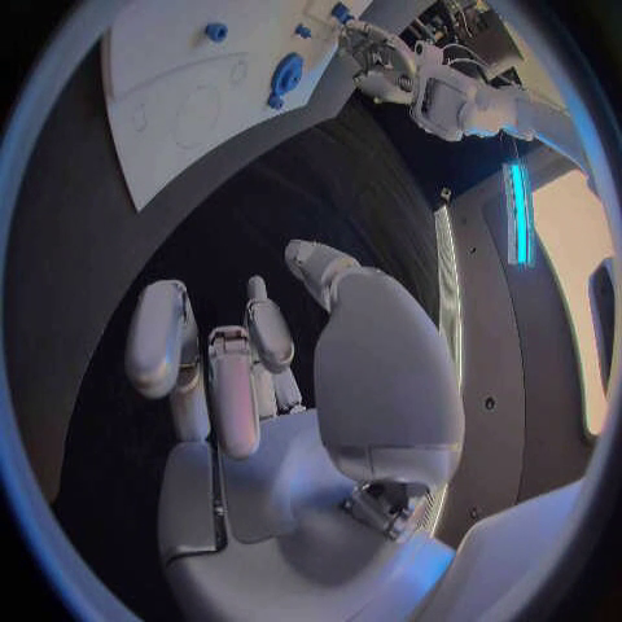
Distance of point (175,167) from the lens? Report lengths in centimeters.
Approx. 14 centimeters.

